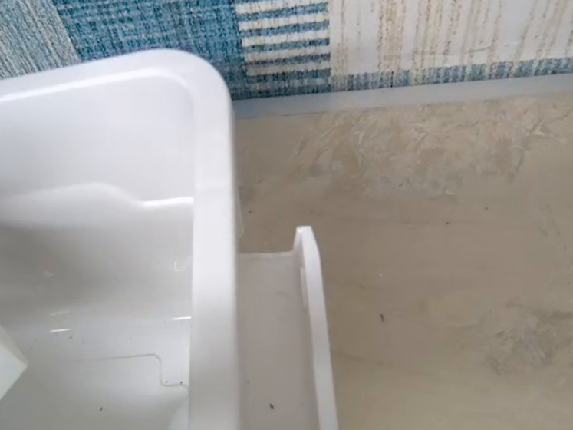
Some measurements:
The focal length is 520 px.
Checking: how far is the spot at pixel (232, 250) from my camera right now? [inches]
Maybe 5.9in.

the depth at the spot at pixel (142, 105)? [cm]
Somewhere near 20.1cm.

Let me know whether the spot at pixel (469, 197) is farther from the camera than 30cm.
yes

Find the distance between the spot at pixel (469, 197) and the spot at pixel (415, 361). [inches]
4.4in or so.

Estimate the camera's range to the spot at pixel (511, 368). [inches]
11.6in, roughly.

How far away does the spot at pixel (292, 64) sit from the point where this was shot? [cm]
I'd say 43.6cm.

